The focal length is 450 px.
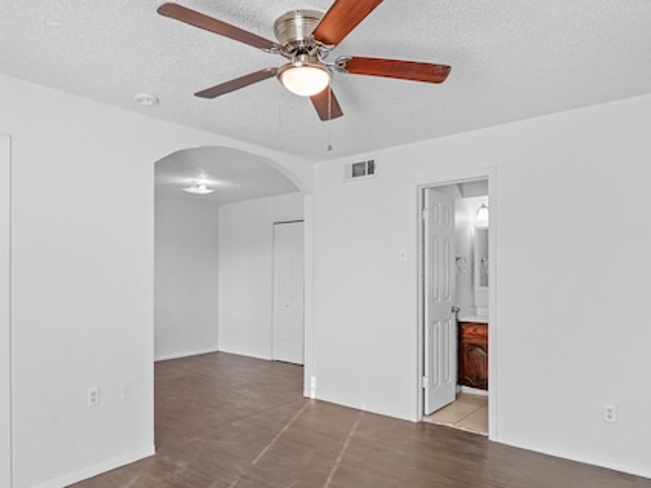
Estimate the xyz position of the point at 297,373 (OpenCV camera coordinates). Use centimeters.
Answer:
(-38, 175, 596)

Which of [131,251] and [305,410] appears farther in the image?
[305,410]

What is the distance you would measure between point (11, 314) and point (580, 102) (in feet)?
12.9

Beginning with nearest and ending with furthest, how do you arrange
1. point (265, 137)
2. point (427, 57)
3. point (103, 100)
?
point (427, 57)
point (103, 100)
point (265, 137)

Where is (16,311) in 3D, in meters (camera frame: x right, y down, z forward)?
(-1.85, 0.41, 2.62)

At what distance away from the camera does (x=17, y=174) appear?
8.82 feet

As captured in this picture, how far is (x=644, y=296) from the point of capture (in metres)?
3.04

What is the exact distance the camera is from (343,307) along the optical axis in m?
4.54

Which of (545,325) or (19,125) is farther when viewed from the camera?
(545,325)

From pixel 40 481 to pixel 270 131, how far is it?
115 inches

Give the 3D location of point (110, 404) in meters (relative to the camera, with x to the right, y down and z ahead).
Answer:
(-1.50, 1.12, 3.03)

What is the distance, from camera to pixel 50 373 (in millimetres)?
2740

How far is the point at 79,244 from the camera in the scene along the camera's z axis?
294cm

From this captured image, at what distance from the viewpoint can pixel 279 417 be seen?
4.08 metres

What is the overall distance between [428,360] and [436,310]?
0.49m

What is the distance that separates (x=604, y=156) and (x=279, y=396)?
3687 millimetres

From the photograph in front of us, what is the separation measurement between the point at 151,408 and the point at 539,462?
113 inches

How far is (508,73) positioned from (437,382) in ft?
9.28

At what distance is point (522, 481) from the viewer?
2.89 metres

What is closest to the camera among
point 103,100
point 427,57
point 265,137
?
point 427,57

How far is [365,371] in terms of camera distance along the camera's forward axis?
436cm

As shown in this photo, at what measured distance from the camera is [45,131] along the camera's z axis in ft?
9.27

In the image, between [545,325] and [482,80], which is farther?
[545,325]
